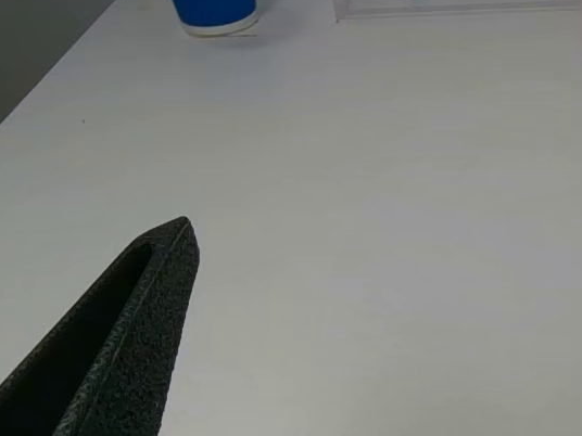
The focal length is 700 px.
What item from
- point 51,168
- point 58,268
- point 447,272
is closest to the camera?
point 447,272

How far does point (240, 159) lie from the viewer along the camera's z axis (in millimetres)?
408

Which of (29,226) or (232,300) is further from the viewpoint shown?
(29,226)

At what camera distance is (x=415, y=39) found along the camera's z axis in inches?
19.84

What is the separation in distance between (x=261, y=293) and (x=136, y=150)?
0.517 feet

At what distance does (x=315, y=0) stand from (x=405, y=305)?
37.2 cm

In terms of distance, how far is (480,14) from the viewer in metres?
0.525

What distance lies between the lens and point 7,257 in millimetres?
369

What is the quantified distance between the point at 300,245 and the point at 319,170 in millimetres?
63

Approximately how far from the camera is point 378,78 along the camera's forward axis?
462 millimetres

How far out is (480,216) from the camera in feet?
1.091

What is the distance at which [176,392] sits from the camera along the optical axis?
10.91 inches

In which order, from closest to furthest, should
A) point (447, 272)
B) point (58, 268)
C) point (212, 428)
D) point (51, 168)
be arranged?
point (212, 428)
point (447, 272)
point (58, 268)
point (51, 168)

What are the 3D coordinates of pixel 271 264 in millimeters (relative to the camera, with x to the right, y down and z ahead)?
(-7, 22, 331)

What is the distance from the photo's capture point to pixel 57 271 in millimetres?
354

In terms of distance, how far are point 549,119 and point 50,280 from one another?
0.276 m

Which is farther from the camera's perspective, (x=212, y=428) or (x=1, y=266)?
(x=1, y=266)

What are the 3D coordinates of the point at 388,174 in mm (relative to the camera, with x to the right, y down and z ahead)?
(53, -23, 373)

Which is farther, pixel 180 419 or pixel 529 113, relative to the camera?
pixel 529 113

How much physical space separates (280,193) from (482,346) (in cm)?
14.9

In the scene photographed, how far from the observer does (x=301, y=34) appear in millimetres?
538

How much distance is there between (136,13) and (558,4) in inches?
13.44

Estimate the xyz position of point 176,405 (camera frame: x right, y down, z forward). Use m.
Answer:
(-0.042, 0.071, 0.273)
